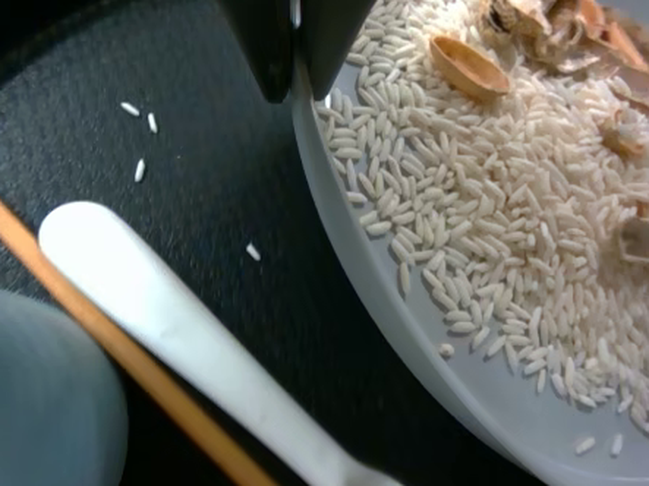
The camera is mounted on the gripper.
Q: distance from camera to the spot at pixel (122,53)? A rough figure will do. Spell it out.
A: fifteen centimetres
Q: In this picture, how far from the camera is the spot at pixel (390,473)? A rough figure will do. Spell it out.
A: thirteen centimetres
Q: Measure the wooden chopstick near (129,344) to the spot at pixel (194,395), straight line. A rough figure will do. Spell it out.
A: two centimetres
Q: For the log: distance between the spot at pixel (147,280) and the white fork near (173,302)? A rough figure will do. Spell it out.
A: one centimetre
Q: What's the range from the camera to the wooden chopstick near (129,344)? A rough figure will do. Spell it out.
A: twelve centimetres
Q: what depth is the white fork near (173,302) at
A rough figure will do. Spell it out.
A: twelve centimetres
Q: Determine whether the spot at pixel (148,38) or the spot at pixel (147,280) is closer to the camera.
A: the spot at pixel (147,280)
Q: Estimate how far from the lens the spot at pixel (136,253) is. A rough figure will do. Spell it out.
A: twelve centimetres
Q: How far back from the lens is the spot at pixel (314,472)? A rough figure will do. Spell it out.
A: twelve centimetres
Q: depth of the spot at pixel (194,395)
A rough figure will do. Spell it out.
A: twelve centimetres
